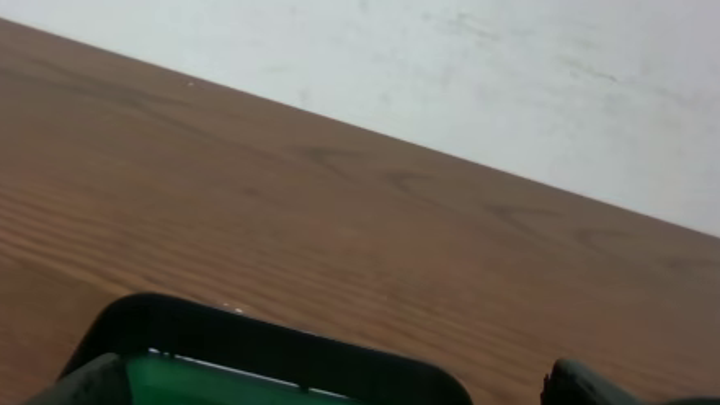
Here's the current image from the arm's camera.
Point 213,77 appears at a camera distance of 58.7 centimeters.
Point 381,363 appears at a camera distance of 27.8 centimeters.
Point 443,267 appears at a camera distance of 43.4 centimeters.
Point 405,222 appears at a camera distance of 47.1 centimeters.
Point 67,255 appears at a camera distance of 31.9 centimeters.
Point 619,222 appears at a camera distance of 61.3 centimeters.
